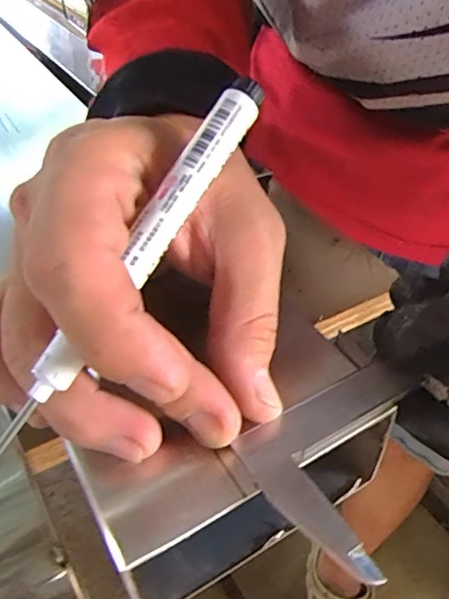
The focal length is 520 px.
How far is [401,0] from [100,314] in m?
0.214

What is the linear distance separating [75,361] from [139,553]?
0.179ft

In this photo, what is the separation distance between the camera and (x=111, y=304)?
0.118m

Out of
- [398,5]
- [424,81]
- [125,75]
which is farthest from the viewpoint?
[424,81]

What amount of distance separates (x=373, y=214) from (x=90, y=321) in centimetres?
30.0

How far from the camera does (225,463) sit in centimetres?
15.7

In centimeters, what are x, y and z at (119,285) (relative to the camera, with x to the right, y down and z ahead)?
(-2.5, -0.3, 12.1)

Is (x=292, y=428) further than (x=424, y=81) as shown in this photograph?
No

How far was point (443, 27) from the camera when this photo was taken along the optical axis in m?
0.239

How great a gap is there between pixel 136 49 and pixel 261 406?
0.165m

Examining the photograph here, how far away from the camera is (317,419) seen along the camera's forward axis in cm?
16.5

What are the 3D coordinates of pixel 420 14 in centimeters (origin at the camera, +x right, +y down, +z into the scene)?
(8.8, -12.7, 23.6)

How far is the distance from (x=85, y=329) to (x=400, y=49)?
0.742ft

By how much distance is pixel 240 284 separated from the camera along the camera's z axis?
0.162 meters

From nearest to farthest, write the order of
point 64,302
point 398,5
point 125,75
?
point 64,302
point 125,75
point 398,5

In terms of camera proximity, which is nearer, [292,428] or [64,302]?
[64,302]

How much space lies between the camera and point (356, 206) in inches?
14.62

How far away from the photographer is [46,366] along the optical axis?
0.129 metres

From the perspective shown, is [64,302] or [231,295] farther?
[231,295]

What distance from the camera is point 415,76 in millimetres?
274

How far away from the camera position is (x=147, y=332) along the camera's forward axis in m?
0.122

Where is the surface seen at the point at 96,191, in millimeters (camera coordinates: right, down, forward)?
(-32, -27, 128)
